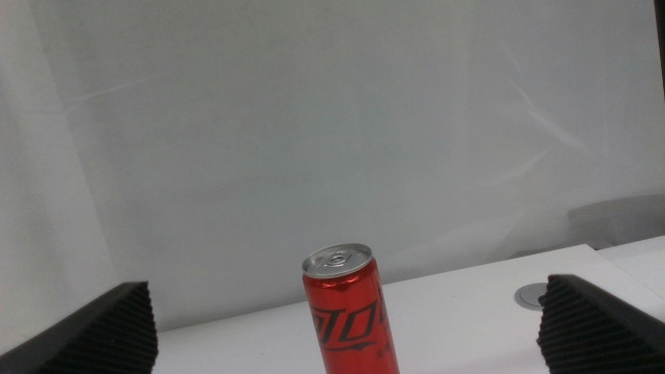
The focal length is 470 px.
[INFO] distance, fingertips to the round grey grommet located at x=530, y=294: 44.8 cm
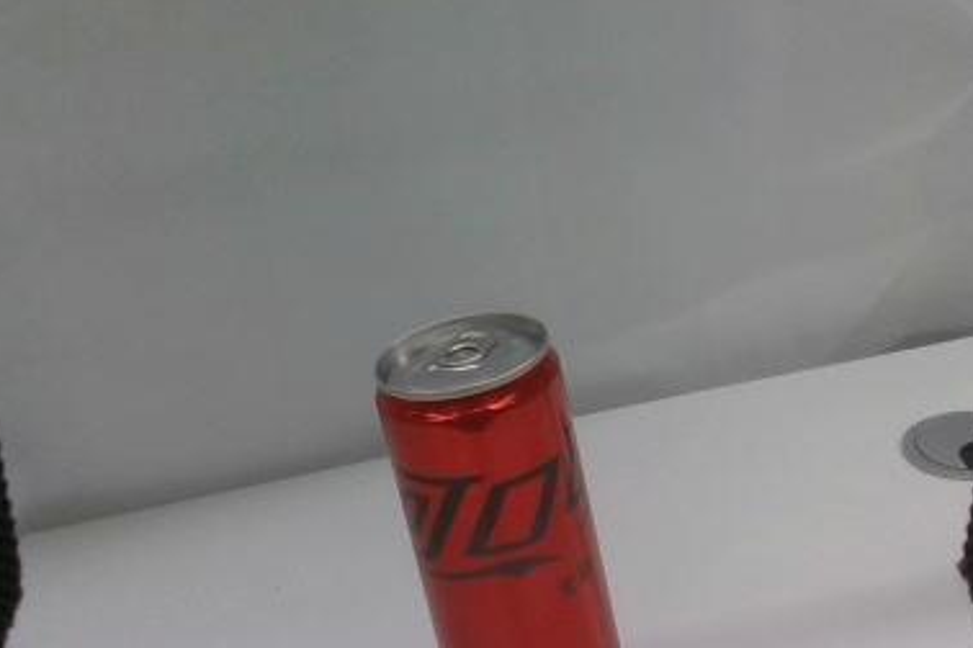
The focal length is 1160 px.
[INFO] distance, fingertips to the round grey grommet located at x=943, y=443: 44.5 cm
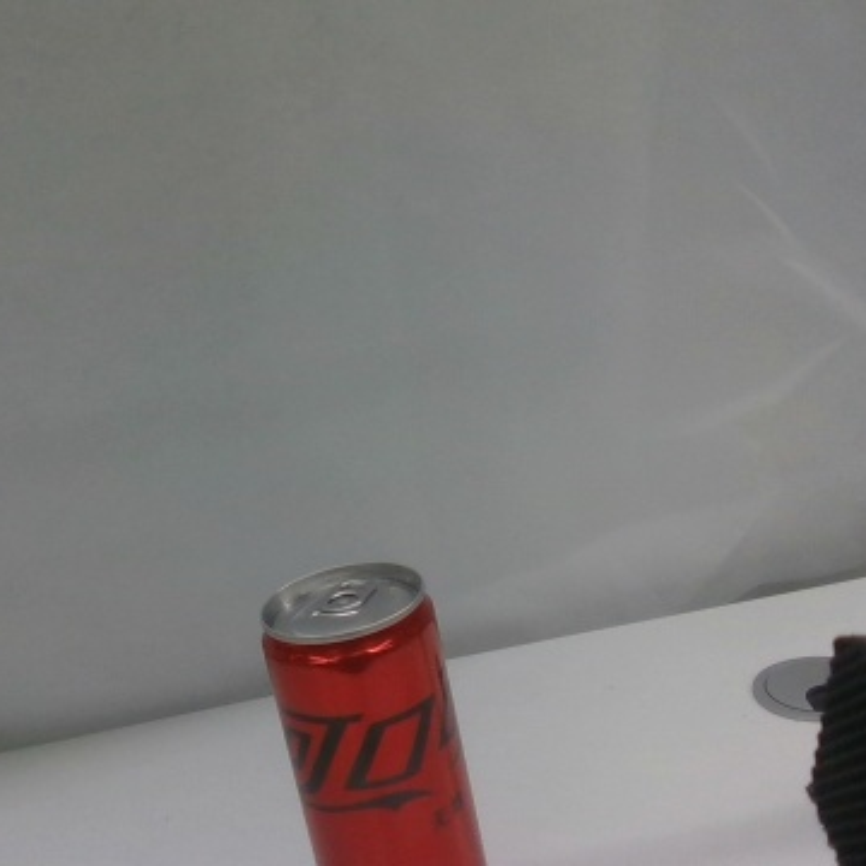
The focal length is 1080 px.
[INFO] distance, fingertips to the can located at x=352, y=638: 18.3 cm
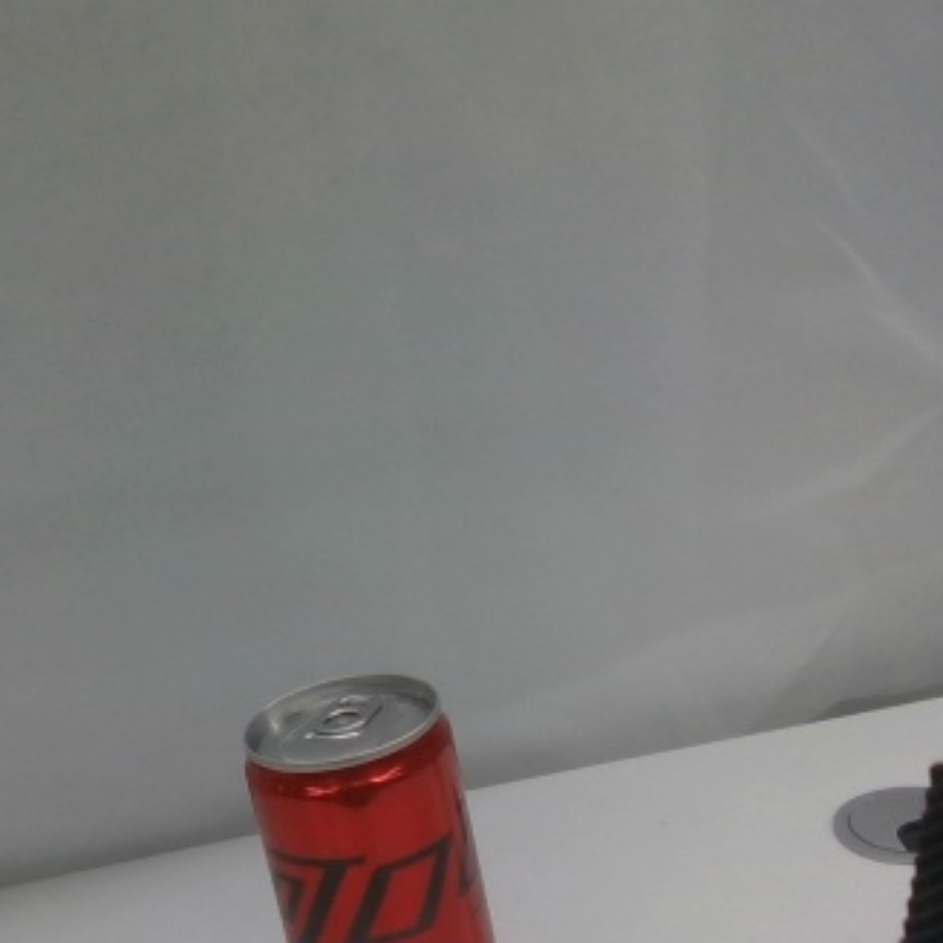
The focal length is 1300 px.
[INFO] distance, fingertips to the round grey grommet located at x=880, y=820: 44.6 cm
